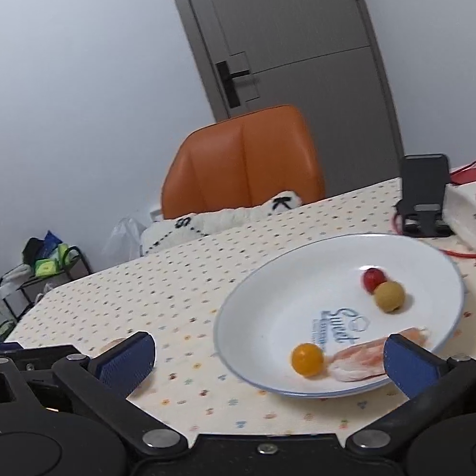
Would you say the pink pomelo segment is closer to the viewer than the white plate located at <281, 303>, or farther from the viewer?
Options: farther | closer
closer

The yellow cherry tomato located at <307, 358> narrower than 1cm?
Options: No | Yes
No

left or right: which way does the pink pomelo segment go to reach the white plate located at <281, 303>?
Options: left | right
left

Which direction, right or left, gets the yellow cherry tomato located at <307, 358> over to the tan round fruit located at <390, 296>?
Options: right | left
right

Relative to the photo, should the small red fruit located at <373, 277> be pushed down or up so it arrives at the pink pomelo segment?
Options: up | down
down

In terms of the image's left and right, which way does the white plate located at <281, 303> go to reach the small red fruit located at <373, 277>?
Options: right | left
right

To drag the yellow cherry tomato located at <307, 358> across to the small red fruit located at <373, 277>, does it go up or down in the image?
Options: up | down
up

